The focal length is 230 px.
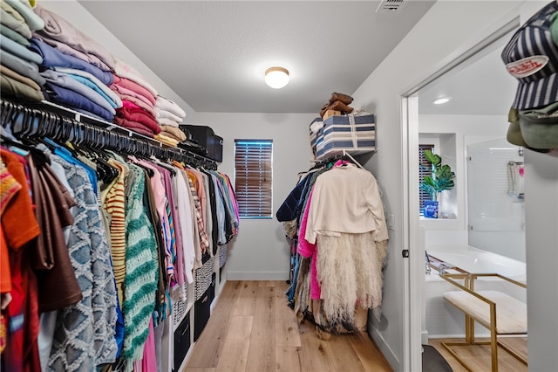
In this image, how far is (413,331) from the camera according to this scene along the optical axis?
1599 millimetres

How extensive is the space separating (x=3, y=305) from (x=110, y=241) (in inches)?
15.4

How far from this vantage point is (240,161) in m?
3.47

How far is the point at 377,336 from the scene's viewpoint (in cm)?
200

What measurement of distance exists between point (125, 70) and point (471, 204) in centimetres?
404

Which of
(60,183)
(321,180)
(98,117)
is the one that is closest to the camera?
(60,183)

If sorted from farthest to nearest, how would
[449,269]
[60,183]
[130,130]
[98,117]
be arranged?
1. [449,269]
2. [130,130]
3. [98,117]
4. [60,183]

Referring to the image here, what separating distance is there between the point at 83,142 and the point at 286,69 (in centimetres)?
162

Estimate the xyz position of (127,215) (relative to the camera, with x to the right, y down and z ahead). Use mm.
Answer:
(-676, 130, 1021)

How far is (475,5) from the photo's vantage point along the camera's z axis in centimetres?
107

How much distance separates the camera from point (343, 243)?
71.0 inches

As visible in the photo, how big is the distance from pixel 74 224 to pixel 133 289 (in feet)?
1.28

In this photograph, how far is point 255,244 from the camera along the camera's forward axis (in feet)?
11.1

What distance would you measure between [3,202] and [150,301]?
71 cm

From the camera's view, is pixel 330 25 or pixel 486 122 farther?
pixel 486 122

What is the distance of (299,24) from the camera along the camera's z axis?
147 centimetres

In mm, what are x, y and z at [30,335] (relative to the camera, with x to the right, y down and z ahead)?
(-671, 403, 617)

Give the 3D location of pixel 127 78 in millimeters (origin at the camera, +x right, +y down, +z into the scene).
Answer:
(-860, -612, 1301)

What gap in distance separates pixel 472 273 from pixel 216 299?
2675 mm

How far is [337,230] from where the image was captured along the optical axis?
1.80m

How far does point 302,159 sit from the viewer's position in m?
3.42

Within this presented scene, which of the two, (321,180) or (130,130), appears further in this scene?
(321,180)
